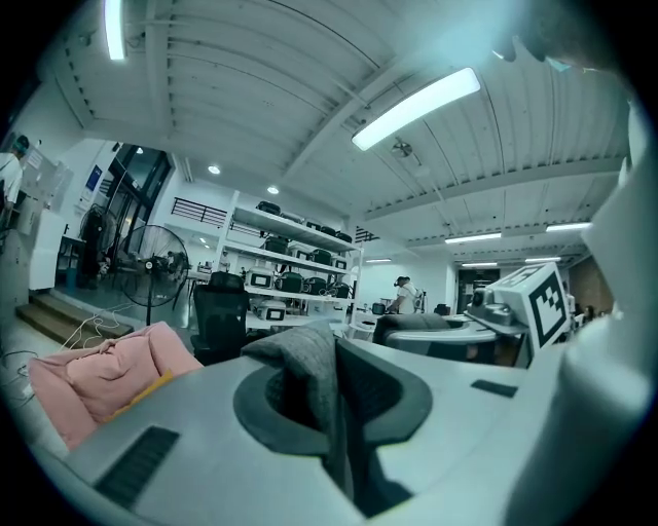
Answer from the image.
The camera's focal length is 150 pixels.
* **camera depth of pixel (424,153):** 153.1 centimetres
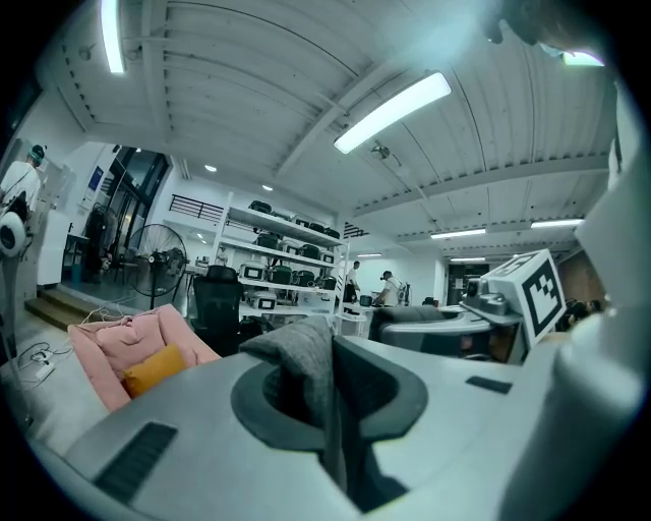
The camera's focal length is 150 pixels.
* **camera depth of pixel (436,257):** 435.7 centimetres
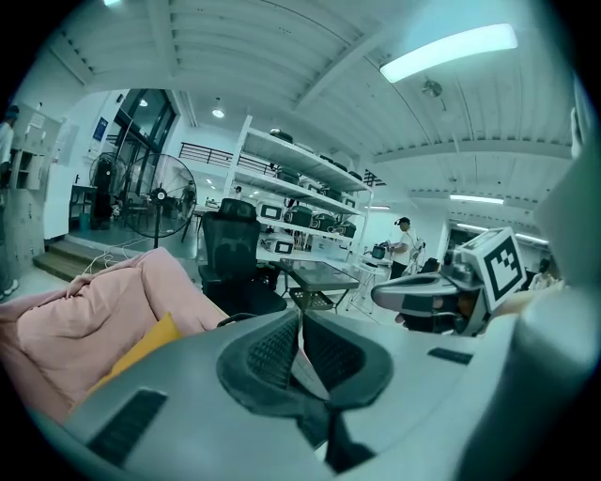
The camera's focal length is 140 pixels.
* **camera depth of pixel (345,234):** 205.8 centimetres
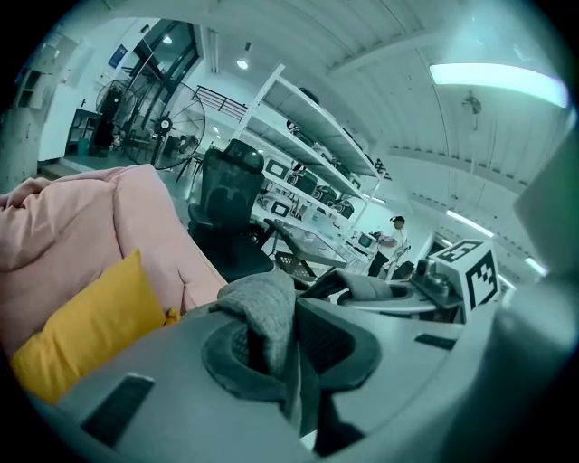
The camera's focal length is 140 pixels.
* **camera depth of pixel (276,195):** 149.5 centimetres
